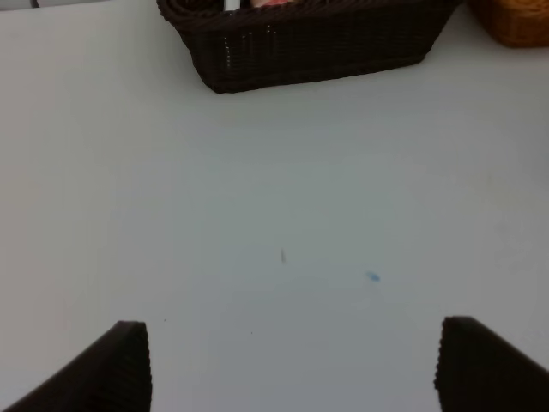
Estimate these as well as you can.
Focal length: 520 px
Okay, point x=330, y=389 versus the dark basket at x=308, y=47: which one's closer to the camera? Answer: point x=330, y=389
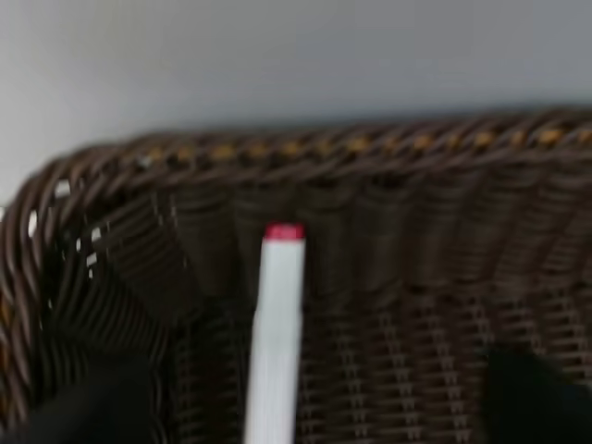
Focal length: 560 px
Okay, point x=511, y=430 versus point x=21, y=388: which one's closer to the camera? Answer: point x=511, y=430
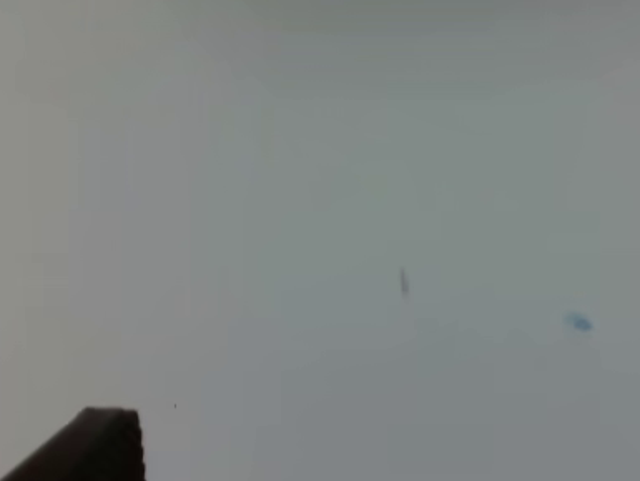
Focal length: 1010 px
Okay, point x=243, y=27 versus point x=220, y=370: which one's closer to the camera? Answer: point x=220, y=370
